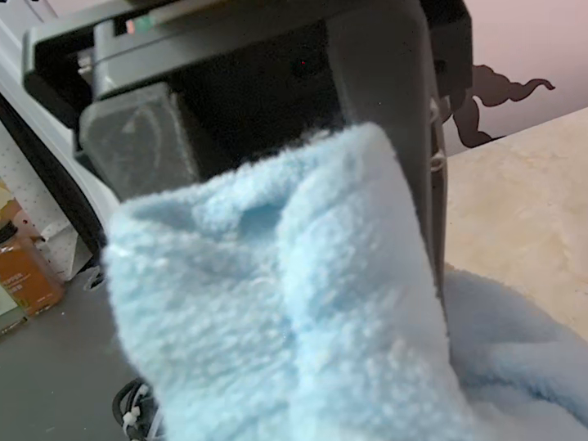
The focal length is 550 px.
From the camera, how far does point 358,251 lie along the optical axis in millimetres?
66

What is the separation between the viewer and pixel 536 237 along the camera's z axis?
45.0 centimetres

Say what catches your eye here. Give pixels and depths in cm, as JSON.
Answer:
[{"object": "shirt", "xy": [310, 416], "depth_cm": 6.1}]

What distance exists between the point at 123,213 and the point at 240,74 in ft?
0.16

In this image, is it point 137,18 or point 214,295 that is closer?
point 214,295

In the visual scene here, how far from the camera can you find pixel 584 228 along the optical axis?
42.9 cm

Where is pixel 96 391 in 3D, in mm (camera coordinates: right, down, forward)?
(-169, 144, 562)

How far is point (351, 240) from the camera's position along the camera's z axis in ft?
0.22

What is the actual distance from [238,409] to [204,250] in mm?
19

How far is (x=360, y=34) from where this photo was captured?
10.9 cm

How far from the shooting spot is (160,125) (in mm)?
117

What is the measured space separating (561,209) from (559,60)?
26.8 cm

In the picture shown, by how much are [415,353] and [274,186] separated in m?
0.03

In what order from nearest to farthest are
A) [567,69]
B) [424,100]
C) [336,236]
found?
[336,236] < [424,100] < [567,69]

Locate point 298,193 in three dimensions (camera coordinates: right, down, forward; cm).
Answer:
(0.1, -0.3, 7.2)

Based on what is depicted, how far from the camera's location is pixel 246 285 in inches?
2.87

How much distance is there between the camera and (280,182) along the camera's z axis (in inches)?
2.94

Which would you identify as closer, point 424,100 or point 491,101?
point 424,100
